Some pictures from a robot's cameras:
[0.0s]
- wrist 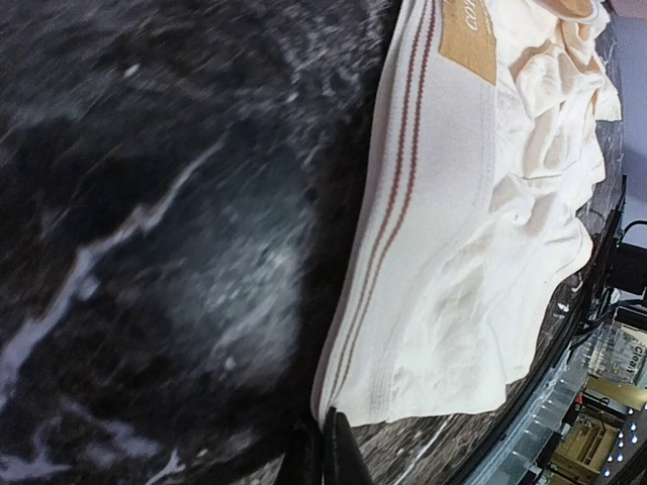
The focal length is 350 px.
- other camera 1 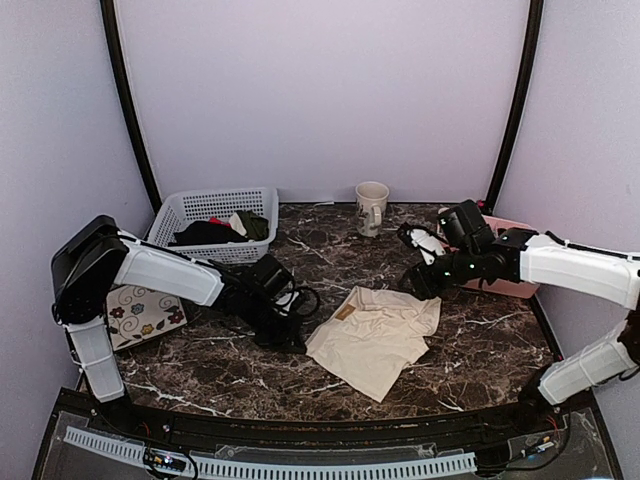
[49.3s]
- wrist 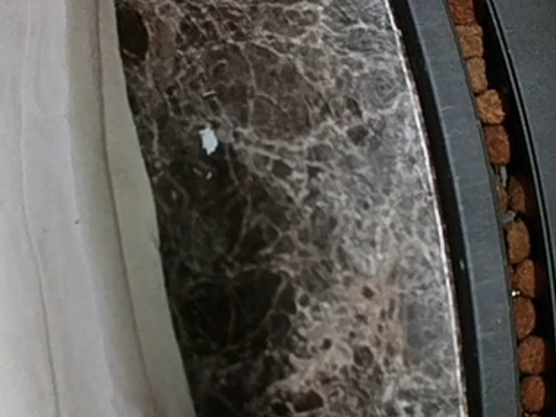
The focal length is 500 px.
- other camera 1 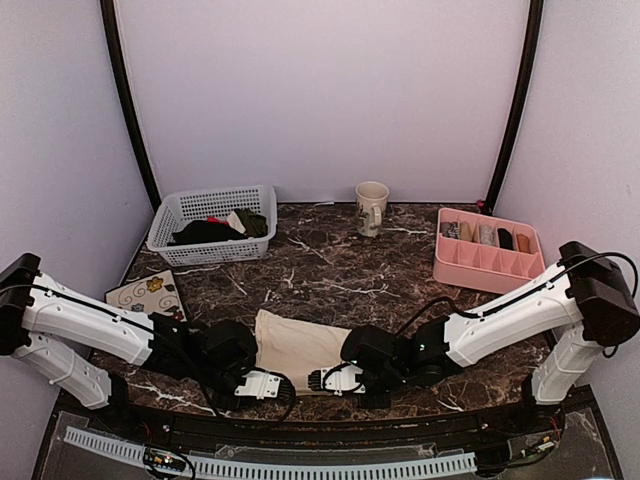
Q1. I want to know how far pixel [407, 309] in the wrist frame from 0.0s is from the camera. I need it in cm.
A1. roughly 9.8 cm

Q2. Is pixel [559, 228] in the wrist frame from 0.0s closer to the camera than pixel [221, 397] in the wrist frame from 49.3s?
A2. nope

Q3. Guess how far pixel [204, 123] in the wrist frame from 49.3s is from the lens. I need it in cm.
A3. roughly 9.7 cm

